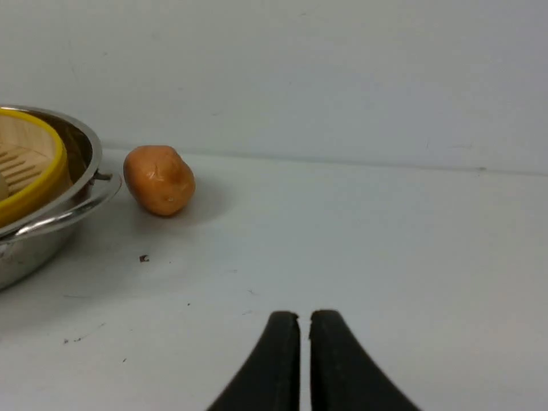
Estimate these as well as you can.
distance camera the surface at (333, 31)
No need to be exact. 0.53 m.
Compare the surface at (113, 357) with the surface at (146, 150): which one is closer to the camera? The surface at (113, 357).
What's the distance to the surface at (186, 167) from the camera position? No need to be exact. 0.49 m.
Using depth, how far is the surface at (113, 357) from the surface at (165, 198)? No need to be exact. 0.16 m.
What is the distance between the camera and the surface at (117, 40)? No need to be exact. 0.56 m.
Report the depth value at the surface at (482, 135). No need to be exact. 0.56 m.
